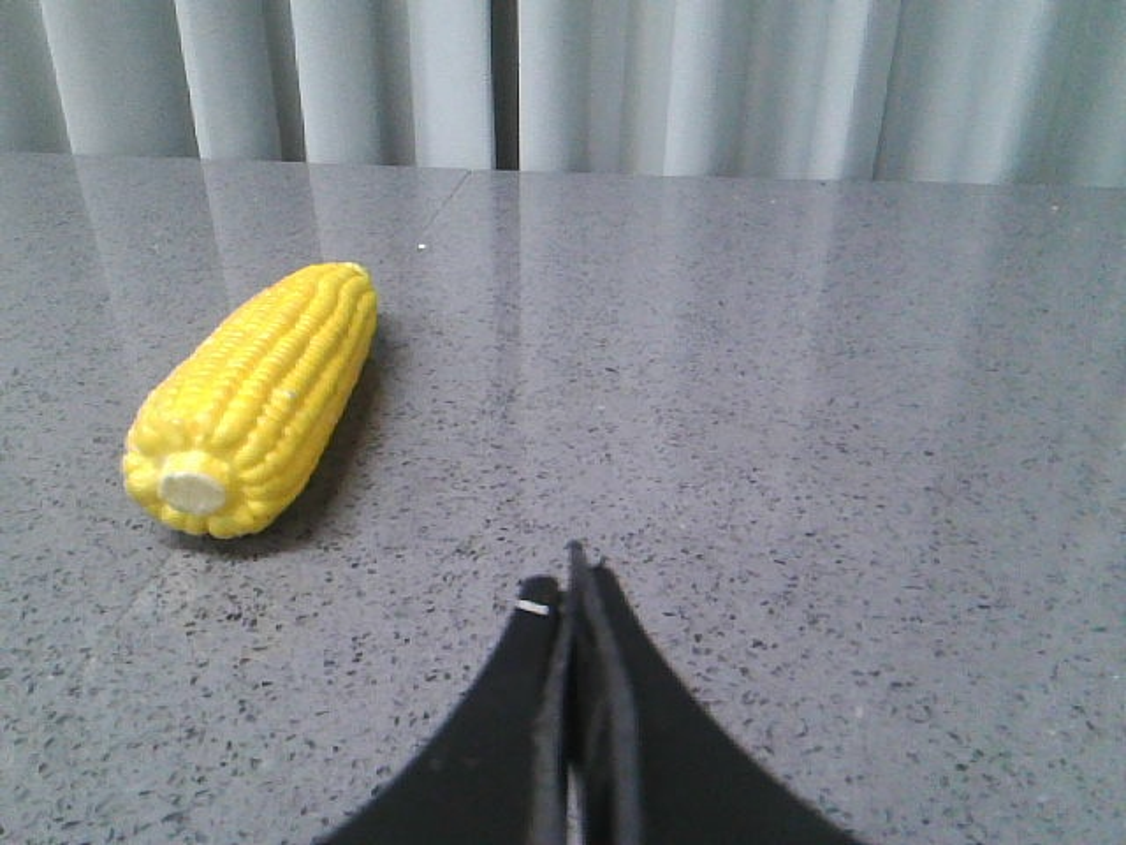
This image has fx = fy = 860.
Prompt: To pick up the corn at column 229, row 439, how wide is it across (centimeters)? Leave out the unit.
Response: 5.1

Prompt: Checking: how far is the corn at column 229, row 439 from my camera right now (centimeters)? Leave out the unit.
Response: 23.4

